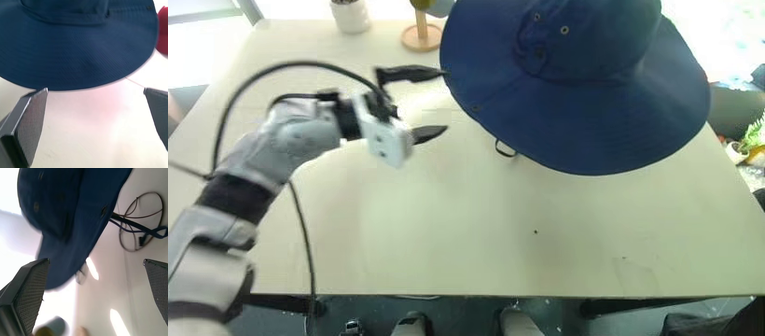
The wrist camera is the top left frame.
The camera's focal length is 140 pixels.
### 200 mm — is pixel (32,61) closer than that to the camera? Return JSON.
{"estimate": true}

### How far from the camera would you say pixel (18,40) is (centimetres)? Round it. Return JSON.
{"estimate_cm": 12}

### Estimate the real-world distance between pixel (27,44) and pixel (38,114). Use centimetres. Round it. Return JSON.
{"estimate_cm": 7}

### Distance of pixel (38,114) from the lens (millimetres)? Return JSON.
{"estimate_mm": 80}

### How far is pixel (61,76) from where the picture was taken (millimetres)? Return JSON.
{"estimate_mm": 115}

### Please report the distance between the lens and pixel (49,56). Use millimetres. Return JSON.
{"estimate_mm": 122}

